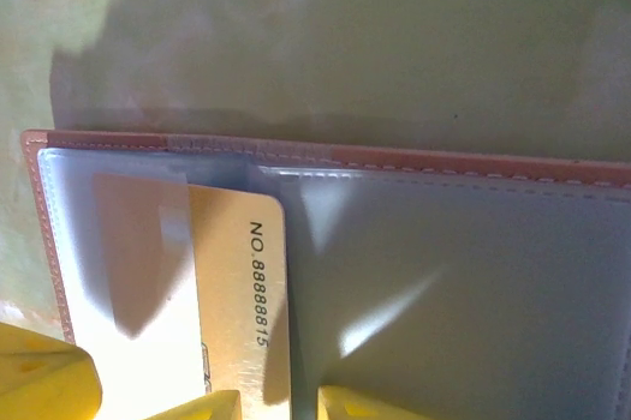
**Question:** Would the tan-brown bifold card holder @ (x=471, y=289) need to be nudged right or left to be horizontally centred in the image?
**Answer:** left

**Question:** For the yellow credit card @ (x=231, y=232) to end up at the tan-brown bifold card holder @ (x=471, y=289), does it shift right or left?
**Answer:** right

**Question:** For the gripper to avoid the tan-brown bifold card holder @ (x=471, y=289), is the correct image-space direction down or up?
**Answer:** down

